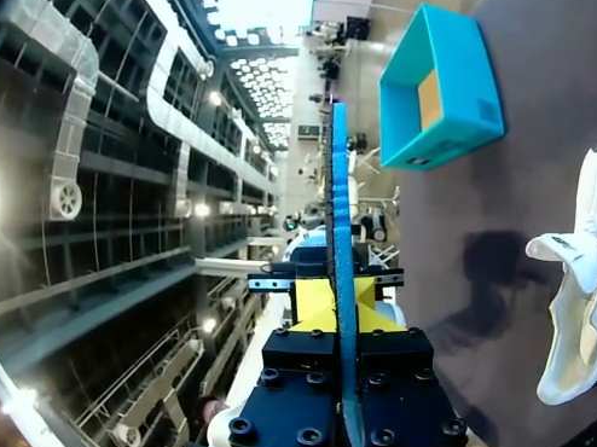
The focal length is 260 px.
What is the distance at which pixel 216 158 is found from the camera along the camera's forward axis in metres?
6.387

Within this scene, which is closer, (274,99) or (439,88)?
(439,88)

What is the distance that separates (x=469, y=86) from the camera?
322 millimetres

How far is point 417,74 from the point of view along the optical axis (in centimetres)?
60.3

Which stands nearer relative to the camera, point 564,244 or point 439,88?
point 564,244

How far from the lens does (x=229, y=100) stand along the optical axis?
658.4cm

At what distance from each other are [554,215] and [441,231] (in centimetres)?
36.5

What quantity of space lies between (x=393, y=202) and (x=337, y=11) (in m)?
4.688

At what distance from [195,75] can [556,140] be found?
677.6 cm

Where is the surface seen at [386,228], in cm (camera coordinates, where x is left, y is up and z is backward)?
(-119.3, -8.0, -334.0)

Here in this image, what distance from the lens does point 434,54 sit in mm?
326

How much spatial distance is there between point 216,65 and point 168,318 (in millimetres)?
6436

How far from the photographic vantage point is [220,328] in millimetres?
6638

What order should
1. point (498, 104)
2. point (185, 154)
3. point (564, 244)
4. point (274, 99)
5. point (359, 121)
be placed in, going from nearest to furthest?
point (564, 244) → point (498, 104) → point (359, 121) → point (185, 154) → point (274, 99)

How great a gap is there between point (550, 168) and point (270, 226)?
7061mm

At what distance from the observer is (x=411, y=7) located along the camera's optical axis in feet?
6.878

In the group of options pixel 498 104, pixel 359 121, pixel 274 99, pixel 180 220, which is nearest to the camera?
pixel 498 104

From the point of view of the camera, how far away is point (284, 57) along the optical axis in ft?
19.423

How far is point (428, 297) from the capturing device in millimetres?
652

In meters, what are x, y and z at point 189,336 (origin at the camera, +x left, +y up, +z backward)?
(2.836, -2.769, -5.505)

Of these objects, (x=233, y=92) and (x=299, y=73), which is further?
(x=233, y=92)

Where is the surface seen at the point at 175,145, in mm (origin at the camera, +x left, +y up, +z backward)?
(2867, 1687, -5145)

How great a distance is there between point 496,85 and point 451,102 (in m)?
0.141
